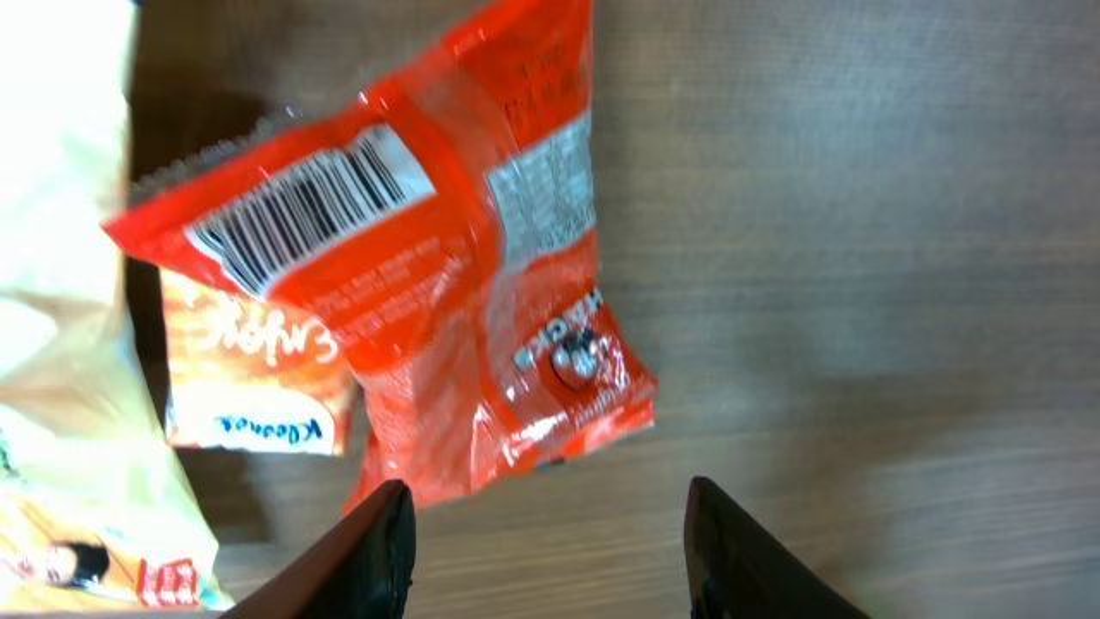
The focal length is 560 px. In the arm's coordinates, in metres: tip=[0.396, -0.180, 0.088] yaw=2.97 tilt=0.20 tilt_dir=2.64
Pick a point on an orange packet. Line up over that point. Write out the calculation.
Orange packet: pixel (262, 398)
Spot straight below the gripper: (504, 330)
Offset right in the picture ≈ -0.067 m
Offset up in the picture ≈ -0.022 m
Picture right, in the arm's axes = (cos(yaw), sin(yaw)) = (cos(2.97), sin(2.97)) = (-0.985, 0.171)
Picture up, in the arm's axes = (-sin(yaw), cos(yaw)) = (-0.171, -0.985)
Move = offset right × picture right + offset up × picture up = -0.067 × (-0.985, 0.171) + (-0.022) × (-0.171, -0.985) = (0.070, 0.010) m
Goal = tip + move = (0.396, -0.180) + (0.070, 0.010) = (0.466, -0.170) m
Length of the move = √(0.070² + 0.010²) = 0.071 m
Lined up already (within 0.02 m)? 0.071 ≥ 0.02, so no
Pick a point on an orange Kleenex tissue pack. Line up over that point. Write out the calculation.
Orange Kleenex tissue pack: pixel (399, 220)
Spot straight below the gripper: (504, 330)
Offset right in the picture ≈ -0.021 m
Offset up in the picture ≈ 0.038 m
Picture right, in the arm's axes = (cos(yaw), sin(yaw)) = (cos(2.97), sin(2.97)) = (-0.985, 0.171)
Picture up, in the arm's axes = (-sin(yaw), cos(yaw)) = (-0.171, -0.985)
Move = offset right × picture right + offset up × picture up = -0.021 × (-0.985, 0.171) + 0.038 × (-0.171, -0.985) = (0.014, -0.041) m
Goal = tip + move = (0.396, -0.180) + (0.014, -0.041) = (0.410, -0.221) m
Length of the move = √(0.014² + (-0.041)²) = 0.043 m
Lined up already (within 0.02 m)? 0.043 ≥ 0.02, so no
